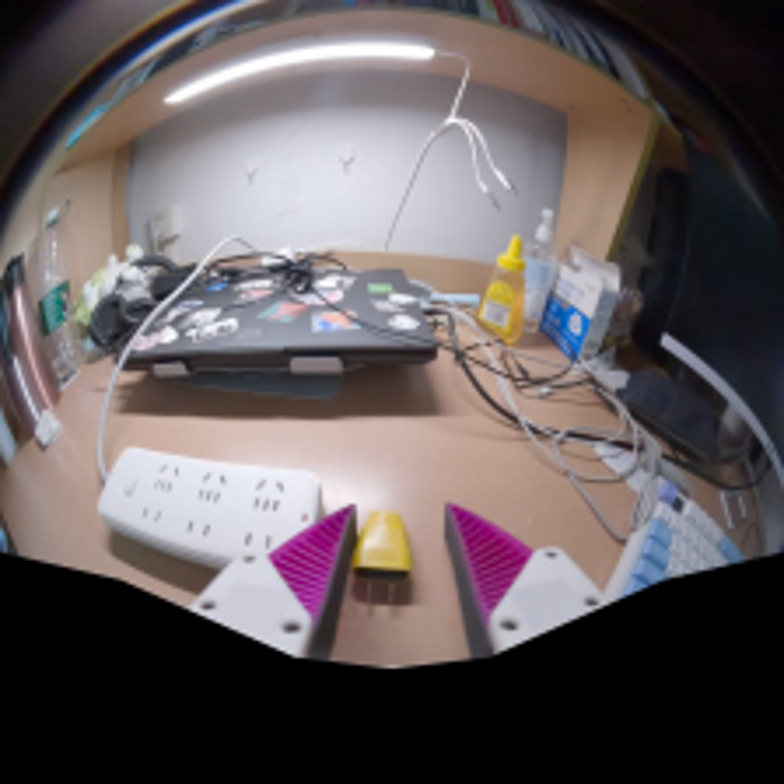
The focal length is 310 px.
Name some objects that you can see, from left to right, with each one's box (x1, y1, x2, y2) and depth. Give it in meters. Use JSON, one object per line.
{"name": "white power strip", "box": [98, 448, 318, 567], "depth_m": 0.151}
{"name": "black laptop with stickers", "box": [126, 270, 438, 374], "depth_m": 0.296}
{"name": "yellow plug adapter", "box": [354, 511, 413, 584], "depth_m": 0.156}
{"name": "yellow glue bottle", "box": [480, 234, 525, 343], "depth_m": 0.387}
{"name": "white power strip", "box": [490, 546, 602, 654], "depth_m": 0.071}
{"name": "clear pump bottle", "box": [525, 210, 556, 332], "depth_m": 0.401}
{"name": "blue and white box", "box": [542, 245, 620, 360], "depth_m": 0.367}

